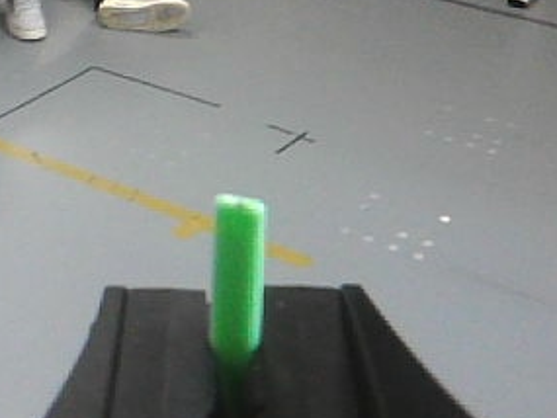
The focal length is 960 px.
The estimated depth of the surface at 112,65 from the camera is 2.60 m.
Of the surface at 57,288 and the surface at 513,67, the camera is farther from the surface at 513,67.
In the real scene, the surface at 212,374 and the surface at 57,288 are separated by 1.73 m, point to point.
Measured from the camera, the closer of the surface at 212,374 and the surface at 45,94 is the surface at 212,374.
